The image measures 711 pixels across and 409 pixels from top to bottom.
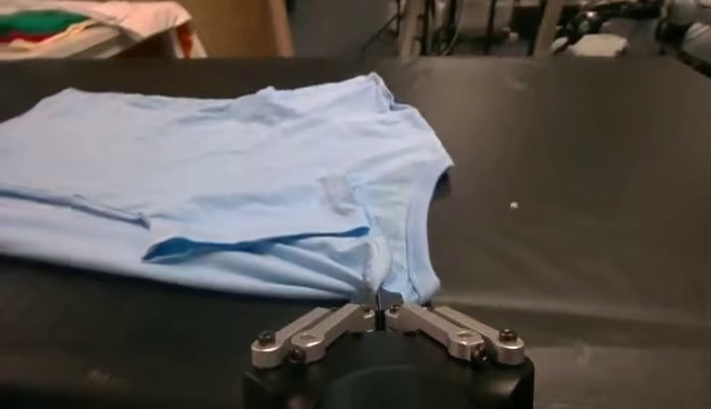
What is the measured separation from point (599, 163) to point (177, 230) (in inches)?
15.18

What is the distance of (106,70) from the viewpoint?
0.65 meters

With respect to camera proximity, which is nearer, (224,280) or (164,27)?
(224,280)

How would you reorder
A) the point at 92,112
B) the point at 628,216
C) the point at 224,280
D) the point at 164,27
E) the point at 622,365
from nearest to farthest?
the point at 622,365 → the point at 224,280 → the point at 628,216 → the point at 92,112 → the point at 164,27

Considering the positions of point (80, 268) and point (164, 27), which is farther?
point (164, 27)

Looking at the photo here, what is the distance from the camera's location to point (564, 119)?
42.3 cm

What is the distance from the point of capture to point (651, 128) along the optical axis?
397 millimetres

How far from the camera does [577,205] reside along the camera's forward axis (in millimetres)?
308

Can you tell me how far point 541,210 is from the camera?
30.6cm

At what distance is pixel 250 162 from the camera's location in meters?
0.35

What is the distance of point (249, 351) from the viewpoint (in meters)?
0.22

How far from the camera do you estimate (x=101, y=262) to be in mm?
267

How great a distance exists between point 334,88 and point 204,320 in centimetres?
33.0

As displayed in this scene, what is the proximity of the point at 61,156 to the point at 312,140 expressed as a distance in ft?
0.86

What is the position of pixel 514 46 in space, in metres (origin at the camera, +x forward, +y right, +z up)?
(3.168, 1.372, 1.438)

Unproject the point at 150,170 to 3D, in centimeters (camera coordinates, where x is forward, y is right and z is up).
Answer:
(35.4, -20.2, 3.9)

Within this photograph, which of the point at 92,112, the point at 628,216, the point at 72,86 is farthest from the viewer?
the point at 72,86

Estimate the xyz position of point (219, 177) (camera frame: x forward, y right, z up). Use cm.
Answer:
(33.6, -12.7, 3.1)

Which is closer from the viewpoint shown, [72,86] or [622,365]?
[622,365]

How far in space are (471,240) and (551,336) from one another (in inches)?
3.47

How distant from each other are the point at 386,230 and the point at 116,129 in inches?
13.97

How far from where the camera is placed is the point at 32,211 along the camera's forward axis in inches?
12.06

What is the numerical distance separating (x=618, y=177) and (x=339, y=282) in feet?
0.91
